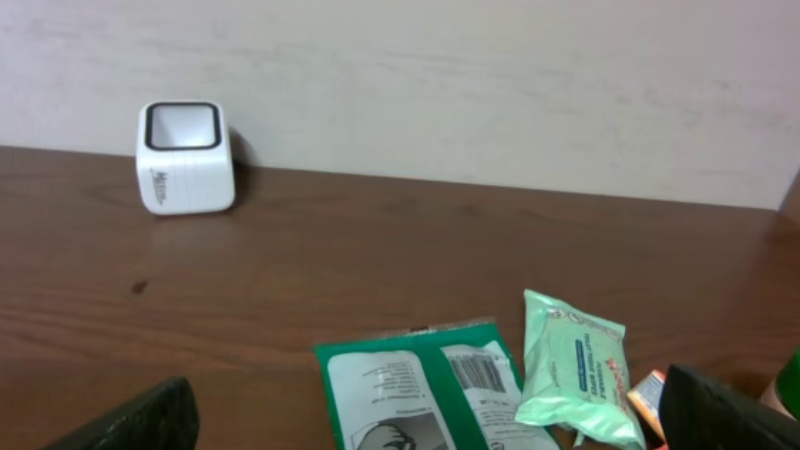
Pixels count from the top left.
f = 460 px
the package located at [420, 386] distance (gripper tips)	20 centimeters
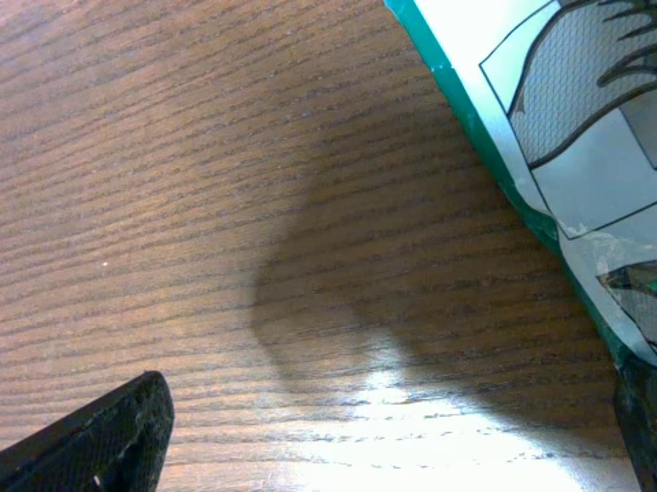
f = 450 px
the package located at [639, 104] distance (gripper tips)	7 centimeters
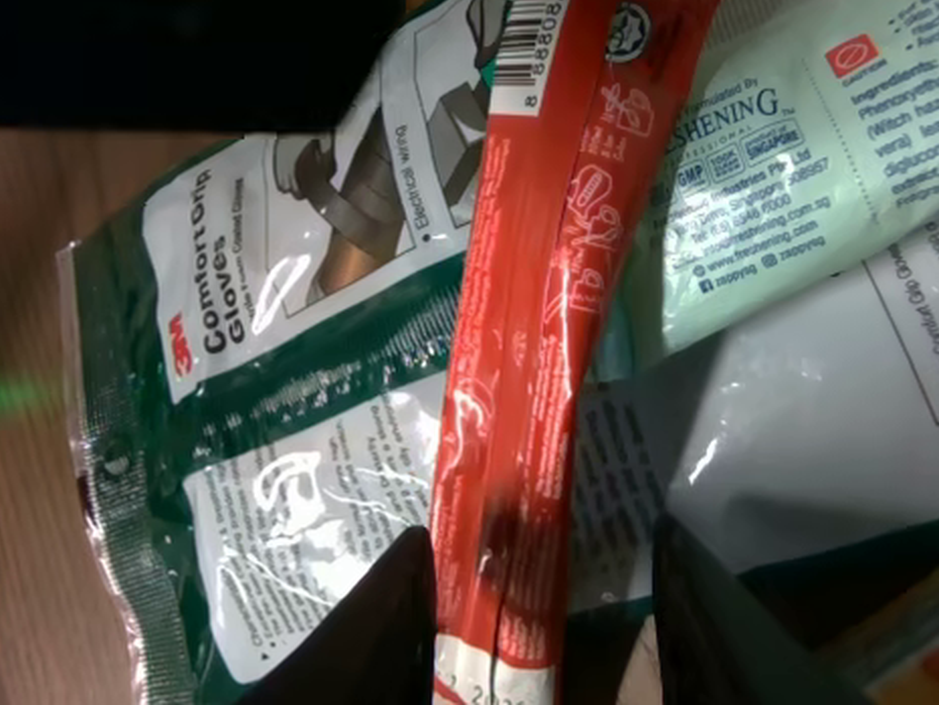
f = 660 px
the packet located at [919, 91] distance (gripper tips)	8 centimeters
